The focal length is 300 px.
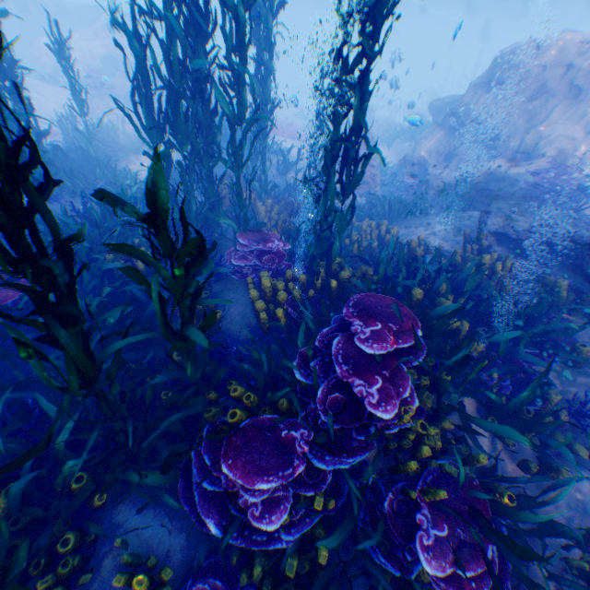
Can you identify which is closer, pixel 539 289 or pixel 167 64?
pixel 167 64

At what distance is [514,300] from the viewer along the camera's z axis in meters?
5.17

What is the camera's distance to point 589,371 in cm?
444

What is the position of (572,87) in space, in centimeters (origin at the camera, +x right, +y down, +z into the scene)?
(949, -712, 1010)

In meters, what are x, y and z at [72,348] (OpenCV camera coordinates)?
(-1.57, 0.38, 2.08)

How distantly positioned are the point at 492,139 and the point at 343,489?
45.9 feet

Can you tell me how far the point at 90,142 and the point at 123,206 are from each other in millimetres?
8861

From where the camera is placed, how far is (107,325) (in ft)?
14.1

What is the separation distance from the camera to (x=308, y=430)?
316 cm

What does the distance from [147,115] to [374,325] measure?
5.47 m

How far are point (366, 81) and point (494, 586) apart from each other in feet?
17.4

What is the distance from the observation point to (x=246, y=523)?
299 cm

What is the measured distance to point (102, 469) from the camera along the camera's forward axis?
3.11 m

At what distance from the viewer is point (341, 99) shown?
373 cm

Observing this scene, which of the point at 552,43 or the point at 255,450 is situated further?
the point at 552,43

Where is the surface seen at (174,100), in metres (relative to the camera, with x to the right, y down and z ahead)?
(-2.08, -3.35, 5.10)

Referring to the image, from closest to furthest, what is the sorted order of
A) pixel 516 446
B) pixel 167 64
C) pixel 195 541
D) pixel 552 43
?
pixel 195 541 < pixel 516 446 < pixel 167 64 < pixel 552 43

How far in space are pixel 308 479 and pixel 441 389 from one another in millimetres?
1821

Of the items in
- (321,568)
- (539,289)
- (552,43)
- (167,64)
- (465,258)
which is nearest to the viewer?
(321,568)

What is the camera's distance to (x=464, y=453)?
11.0 ft

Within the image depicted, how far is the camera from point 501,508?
9.55ft

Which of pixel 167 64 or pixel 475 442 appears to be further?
pixel 167 64

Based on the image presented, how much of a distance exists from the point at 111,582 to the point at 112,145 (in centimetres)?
1242
